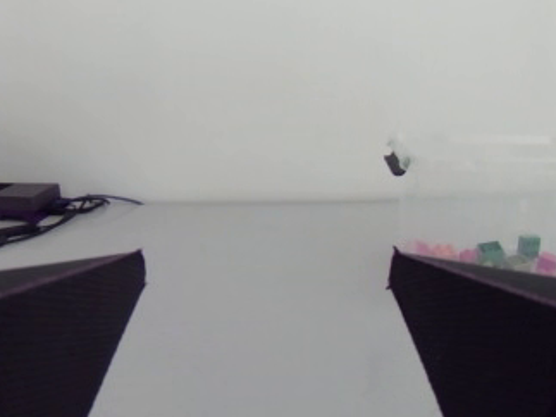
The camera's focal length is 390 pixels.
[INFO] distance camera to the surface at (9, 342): 51 mm
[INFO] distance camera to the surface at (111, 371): 324 mm
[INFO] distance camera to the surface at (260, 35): 707 mm
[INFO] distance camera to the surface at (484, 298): 66 mm
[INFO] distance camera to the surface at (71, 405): 66 mm
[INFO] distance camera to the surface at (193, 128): 770 mm
